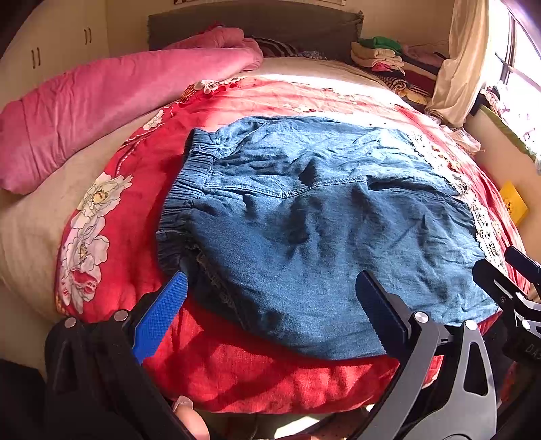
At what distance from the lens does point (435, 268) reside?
0.573 feet

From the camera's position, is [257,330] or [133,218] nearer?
[257,330]

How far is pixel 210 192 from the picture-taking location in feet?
0.690

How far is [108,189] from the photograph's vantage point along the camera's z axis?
9.71 inches

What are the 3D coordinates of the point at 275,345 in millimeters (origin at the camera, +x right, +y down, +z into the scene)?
(5, 104, 145)

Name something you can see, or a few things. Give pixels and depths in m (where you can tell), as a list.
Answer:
- pink duvet (101, 101)
- red floral quilt (236, 372): 0.130 m

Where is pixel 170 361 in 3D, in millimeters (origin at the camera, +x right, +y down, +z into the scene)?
(-83, 123, 129)

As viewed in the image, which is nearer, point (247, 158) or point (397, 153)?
point (247, 158)

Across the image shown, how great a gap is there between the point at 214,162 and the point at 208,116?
167mm

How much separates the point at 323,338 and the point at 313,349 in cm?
1.1

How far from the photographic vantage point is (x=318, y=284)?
163 mm

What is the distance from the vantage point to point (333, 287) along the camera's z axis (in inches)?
6.46

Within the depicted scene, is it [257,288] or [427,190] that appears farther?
[427,190]

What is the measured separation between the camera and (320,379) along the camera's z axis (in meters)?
0.127

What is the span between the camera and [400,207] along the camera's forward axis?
22.3 centimetres

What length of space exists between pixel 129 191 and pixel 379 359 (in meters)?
0.342

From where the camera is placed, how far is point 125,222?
198 millimetres

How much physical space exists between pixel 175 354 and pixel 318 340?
4.62 inches
